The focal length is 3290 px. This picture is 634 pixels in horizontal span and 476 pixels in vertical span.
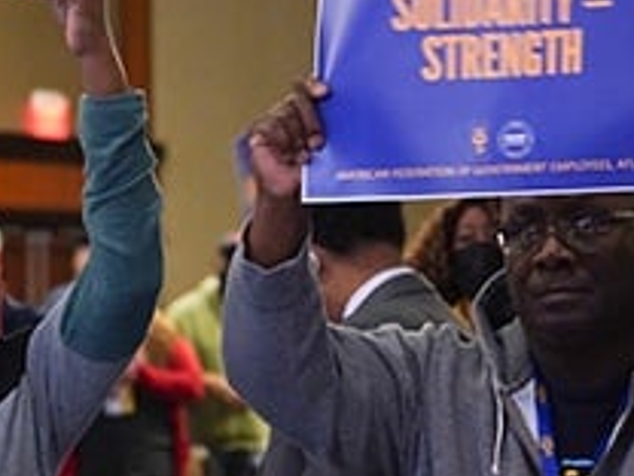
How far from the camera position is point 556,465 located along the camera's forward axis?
143 inches

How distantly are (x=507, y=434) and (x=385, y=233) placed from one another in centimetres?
161

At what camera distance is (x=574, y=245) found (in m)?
3.67

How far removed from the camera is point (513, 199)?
3.72 m

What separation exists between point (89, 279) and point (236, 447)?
34.0 feet

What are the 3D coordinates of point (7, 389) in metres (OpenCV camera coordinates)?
(-0.36, 0.18, 3.83)

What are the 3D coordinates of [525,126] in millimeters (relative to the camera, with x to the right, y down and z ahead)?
(235, -125, 3725)

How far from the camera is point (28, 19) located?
18368mm

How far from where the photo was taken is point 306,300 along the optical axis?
3670 mm

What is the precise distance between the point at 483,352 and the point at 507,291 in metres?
0.14

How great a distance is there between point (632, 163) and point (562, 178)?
0.09 metres

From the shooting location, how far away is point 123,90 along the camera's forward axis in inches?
149

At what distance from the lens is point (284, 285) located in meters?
3.65

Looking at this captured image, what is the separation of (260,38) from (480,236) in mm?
14523

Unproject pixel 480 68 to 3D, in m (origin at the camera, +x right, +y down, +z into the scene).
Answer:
(0.19, -0.19, 3.76)

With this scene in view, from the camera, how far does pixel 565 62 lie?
12.2 feet

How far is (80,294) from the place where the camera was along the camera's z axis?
3.79 m

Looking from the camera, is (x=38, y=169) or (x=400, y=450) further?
(x=38, y=169)

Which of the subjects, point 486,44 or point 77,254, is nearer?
point 486,44

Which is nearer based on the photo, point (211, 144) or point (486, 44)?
point (486, 44)

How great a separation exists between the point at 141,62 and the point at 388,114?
15569 mm
